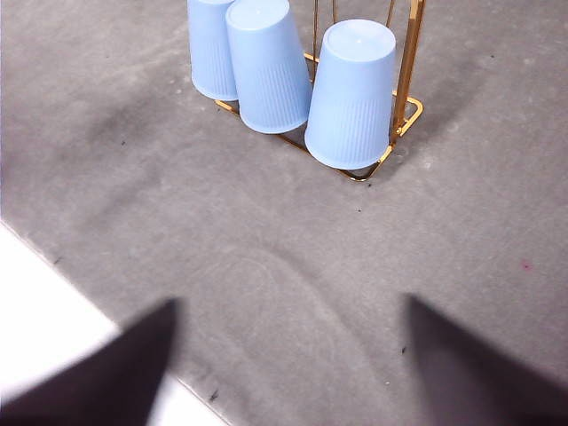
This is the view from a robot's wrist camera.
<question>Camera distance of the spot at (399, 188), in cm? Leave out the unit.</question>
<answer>40.7</answer>
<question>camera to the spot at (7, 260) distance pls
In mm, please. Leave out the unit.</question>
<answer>422</answer>
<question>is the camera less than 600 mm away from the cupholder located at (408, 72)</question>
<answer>Yes</answer>
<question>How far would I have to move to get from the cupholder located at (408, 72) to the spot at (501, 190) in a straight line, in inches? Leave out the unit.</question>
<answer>5.8</answer>
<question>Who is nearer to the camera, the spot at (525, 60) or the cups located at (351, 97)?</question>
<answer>cups located at (351, 97)</answer>
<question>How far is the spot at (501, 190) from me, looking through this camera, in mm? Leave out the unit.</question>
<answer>391</answer>
